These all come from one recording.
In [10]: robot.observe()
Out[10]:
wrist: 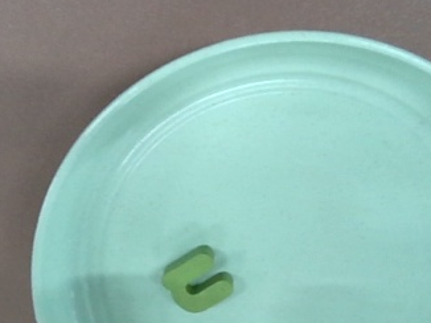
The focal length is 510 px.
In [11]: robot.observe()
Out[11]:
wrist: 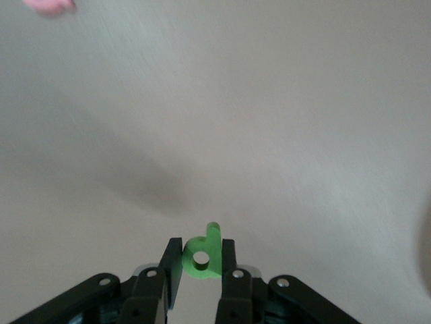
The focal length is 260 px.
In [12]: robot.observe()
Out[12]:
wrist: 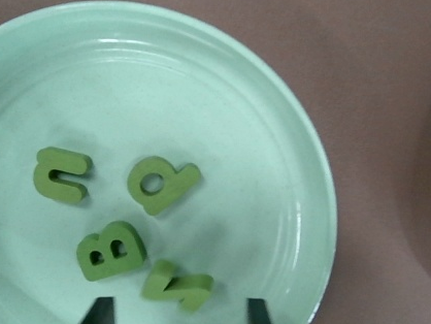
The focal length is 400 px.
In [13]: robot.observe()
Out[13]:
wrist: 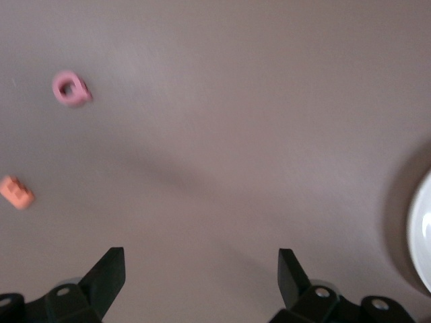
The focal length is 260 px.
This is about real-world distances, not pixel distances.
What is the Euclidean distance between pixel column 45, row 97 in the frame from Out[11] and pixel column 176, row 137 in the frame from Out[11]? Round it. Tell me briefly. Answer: The distance is about 0.11 metres.
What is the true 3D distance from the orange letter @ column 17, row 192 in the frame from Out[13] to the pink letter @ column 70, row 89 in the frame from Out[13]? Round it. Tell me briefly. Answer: Just about 0.13 metres.
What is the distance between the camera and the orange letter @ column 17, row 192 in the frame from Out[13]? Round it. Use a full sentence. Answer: The camera is 0.29 metres from the orange letter @ column 17, row 192 in the frame from Out[13].
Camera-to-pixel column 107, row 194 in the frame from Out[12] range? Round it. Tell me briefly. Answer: I'd estimate 0.20 metres.
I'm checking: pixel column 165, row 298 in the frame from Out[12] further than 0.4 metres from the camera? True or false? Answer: False
